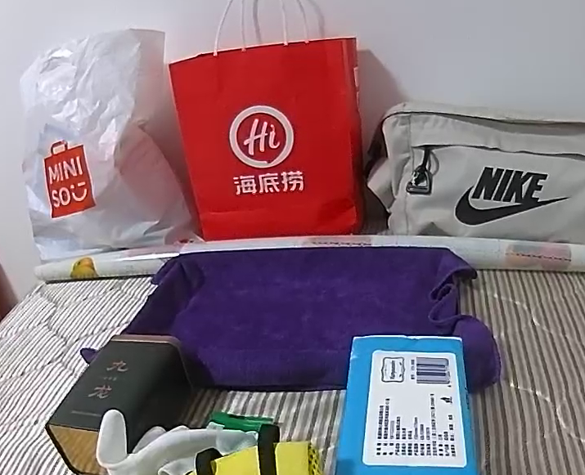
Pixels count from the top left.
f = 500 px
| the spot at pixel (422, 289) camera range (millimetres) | 542 |
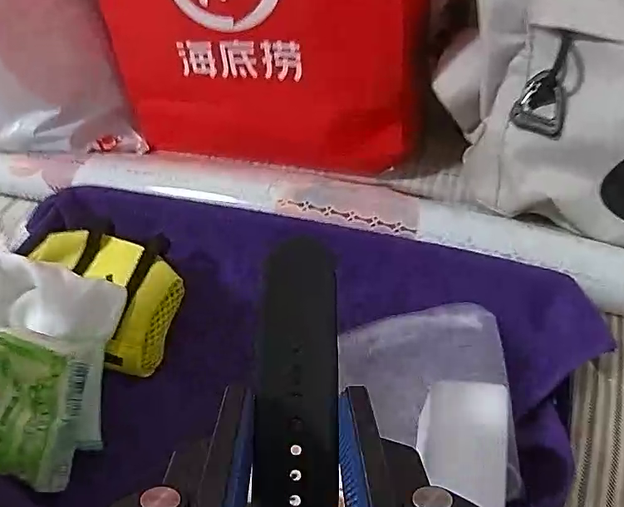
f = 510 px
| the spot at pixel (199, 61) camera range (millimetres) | 342 |
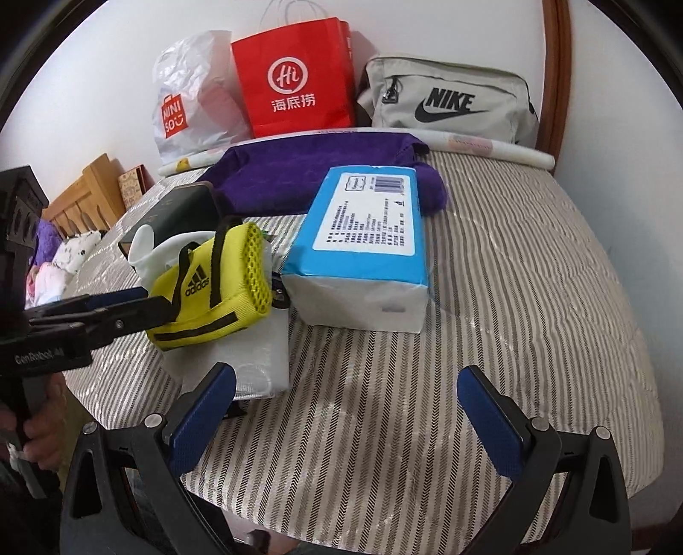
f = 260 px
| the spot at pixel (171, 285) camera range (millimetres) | 161 |
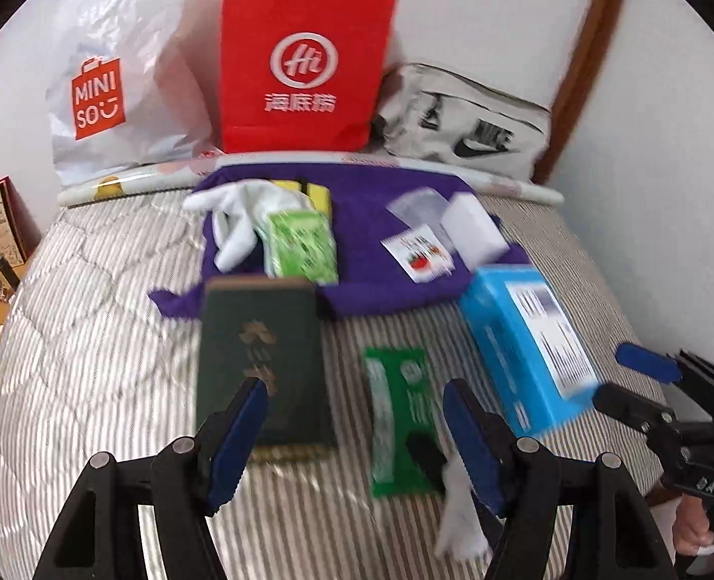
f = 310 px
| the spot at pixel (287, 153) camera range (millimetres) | 379 |
